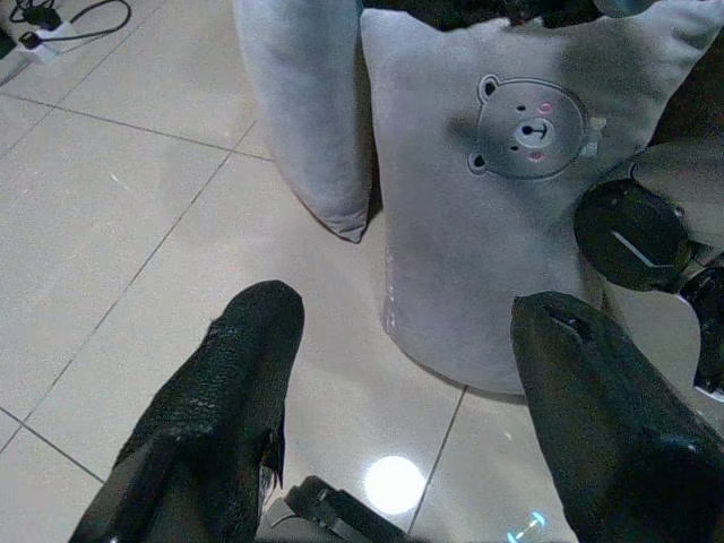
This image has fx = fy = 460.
Q1. Is it the pillow located at column 498, row 215 or the spot at pixel column 619, row 206 that's farther from the camera? Answer in a sentence.
A1. The pillow located at column 498, row 215 is the more distant one.

Q2. How far away does the spot at pixel column 263, row 68 sit from the point where this was shot? Report lengths in millimeters. No need to be exact. Answer in a sentence.
A2. The depth is 552 mm.

Q3. How distant is the spot at pixel column 484, row 141 from the pillow located at column 498, row 215? Report lengths in millimeters. No need to be exact. Answer in a sentence.
A3. They're about 61 mm apart.

Q4. distance camera the spot at pixel column 377, row 72
Report lengths in millimeters. No need to be exact. Tell me briefly.
A4. 411 mm from the camera.

Q5. distance camera the spot at pixel column 603, row 74
Report lengths in millimeters. No need to be exact. Tell me briefly.
A5. Estimated at 298 mm.

Q6. Compute the norm of the vector from the spot at pixel column 377, row 72 to the spot at pixel column 671, row 205. Report lengths in millimeters. No need to be exact. Tell me briefly.
A6. Best guess: 258 mm.

